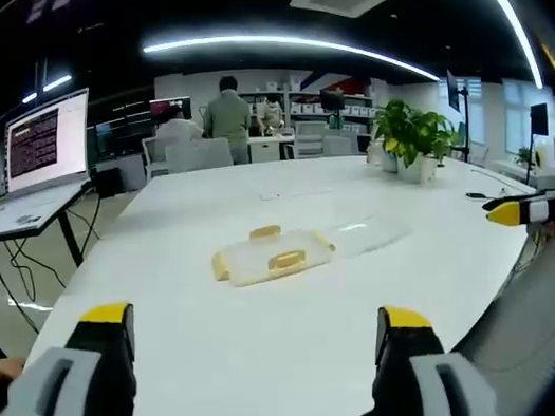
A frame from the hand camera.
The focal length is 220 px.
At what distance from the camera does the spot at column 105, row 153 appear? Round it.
The camera is 148 in from the spot at column 105, row 153.
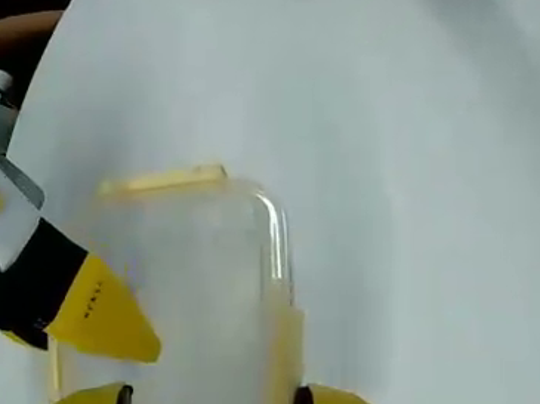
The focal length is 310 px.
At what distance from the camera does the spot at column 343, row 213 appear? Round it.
The camera is 8 in from the spot at column 343, row 213.
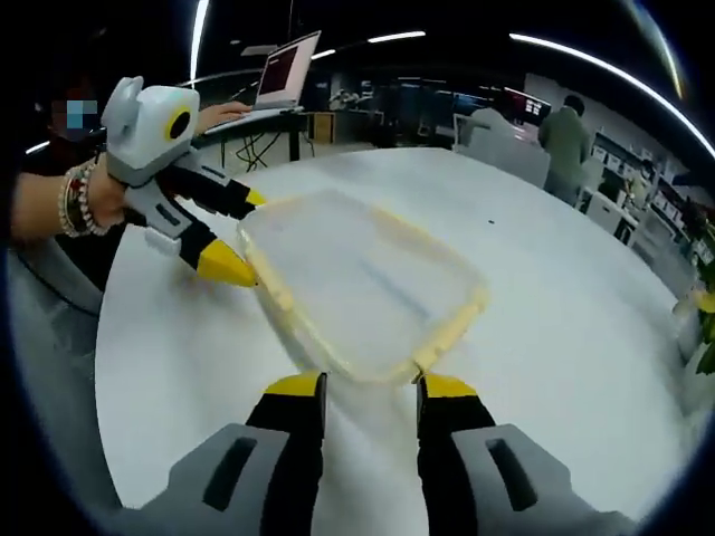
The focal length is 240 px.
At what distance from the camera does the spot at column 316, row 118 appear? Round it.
The camera is 162 in from the spot at column 316, row 118.
